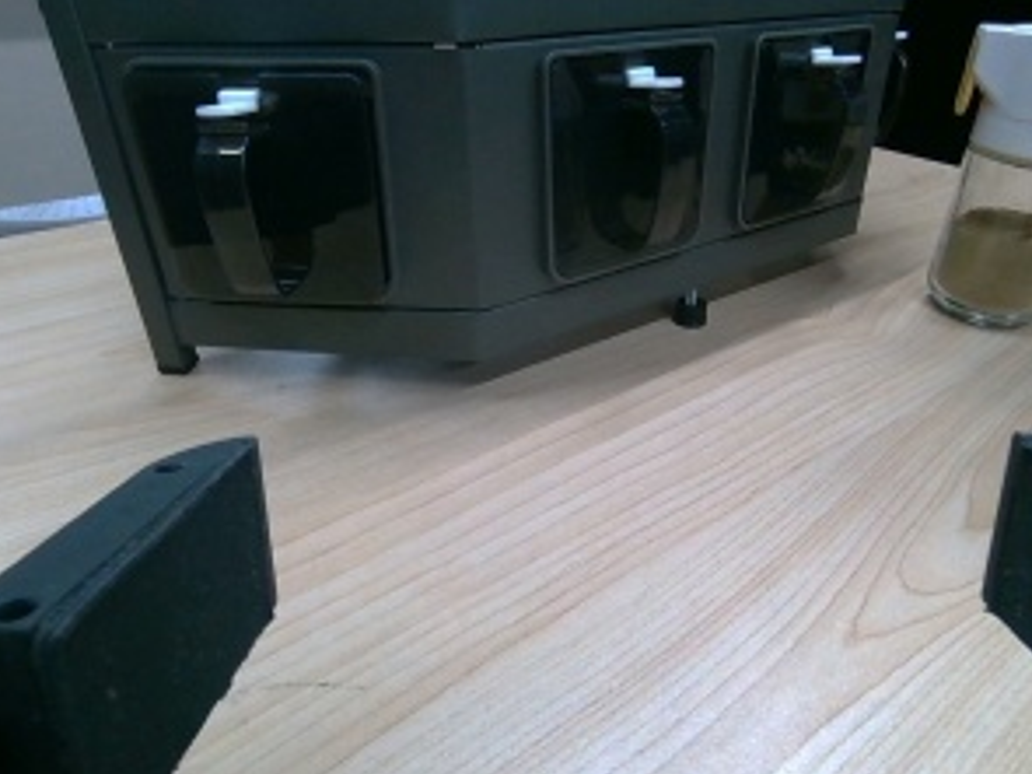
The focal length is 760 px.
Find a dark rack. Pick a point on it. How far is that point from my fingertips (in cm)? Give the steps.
Where the fingertips would meet: at (610, 468), depth ≈ 11.4 cm
Dark rack: at (470, 155), depth ≈ 25.4 cm
Ahead = object depth - fingertip depth = 25.4 - 11.4 = 14.0 cm
Right of the fingertips ≈ -3.5 cm
Down from the fingertips ≈ -9.5 cm
Straight-line distance = √(ahead² + right² + down²) = √(14.0² + (-3.5)² + (-9.5)²) = 17.3 cm
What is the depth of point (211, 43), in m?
0.247
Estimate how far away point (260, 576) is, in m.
0.094
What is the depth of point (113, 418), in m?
0.292
